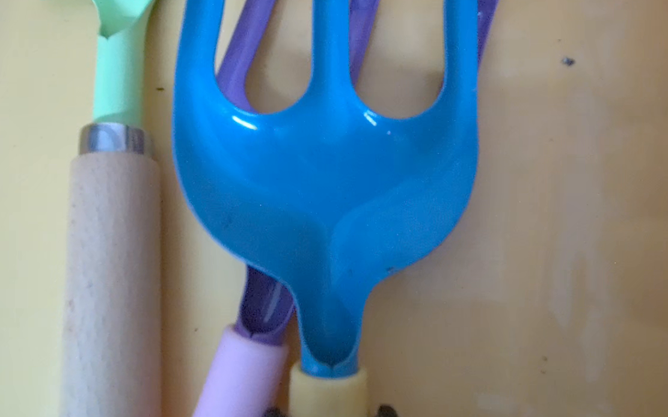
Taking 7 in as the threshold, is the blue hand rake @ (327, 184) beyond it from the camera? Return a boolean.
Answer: false
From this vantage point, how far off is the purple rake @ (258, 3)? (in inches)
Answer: 4.6 in or so.
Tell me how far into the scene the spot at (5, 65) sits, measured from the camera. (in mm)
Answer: Estimated at 132 mm.
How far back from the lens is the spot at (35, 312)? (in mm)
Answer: 122 mm.
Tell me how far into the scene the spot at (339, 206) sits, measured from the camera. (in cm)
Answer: About 9.6 cm.
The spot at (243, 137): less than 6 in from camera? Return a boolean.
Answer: true
